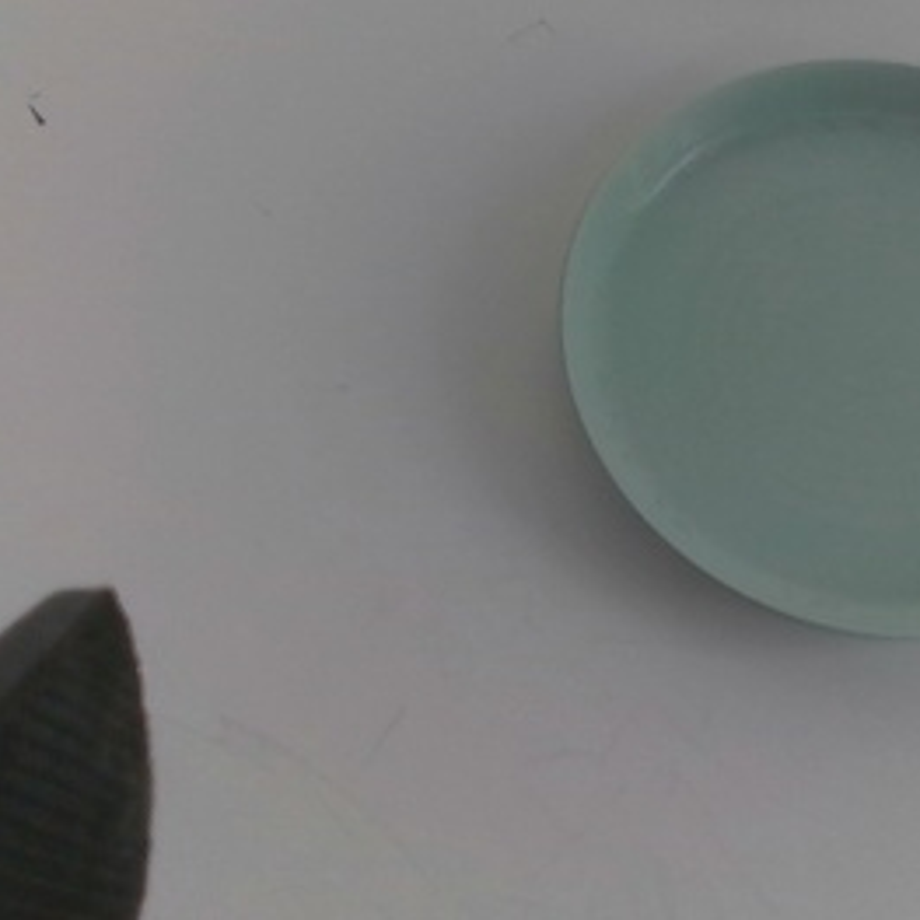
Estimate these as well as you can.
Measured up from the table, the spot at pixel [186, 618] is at 0.000 metres.
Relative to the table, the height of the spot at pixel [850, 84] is 0.025 metres.
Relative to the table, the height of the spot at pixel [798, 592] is 0.023 metres.
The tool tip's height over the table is 0.313 metres.
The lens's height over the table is 0.432 metres.
